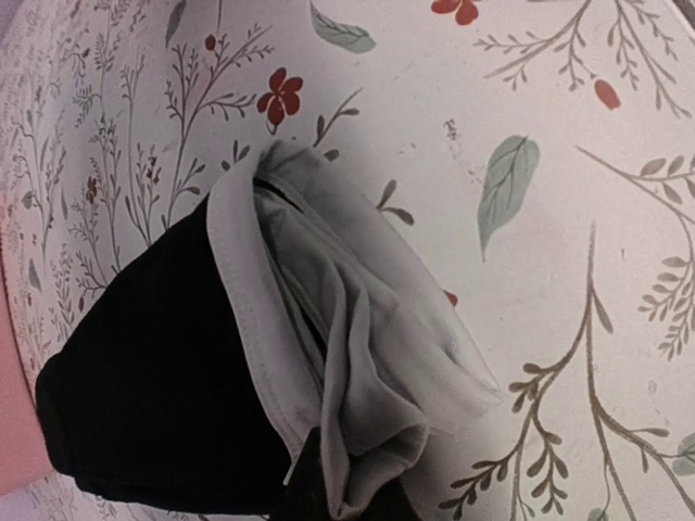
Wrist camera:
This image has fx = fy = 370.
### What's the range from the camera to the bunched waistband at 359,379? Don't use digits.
four inches

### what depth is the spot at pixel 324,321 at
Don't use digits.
four inches

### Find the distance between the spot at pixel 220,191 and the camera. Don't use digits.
four inches

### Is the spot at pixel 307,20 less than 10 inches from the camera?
yes

